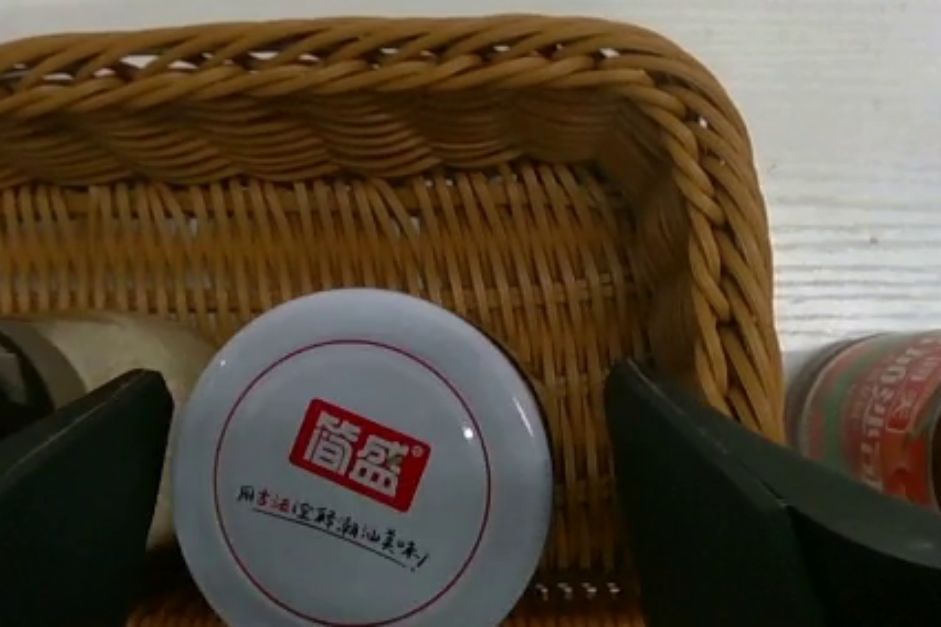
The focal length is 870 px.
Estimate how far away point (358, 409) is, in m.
0.14
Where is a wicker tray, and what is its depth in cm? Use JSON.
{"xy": [540, 175], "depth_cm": 22.8}
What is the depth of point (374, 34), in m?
0.19
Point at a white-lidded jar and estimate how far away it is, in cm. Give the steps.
Pixel: (363, 469)
Opposite edges: (173, 485), (551, 485)
Size in pixels = 551 - 173 = 378 px
True size ≈ 6.0 cm
Distance = focal length * true size / size in pixels = 870 * 6.0 / 378 = 13.8 cm
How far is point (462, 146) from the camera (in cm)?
22.1
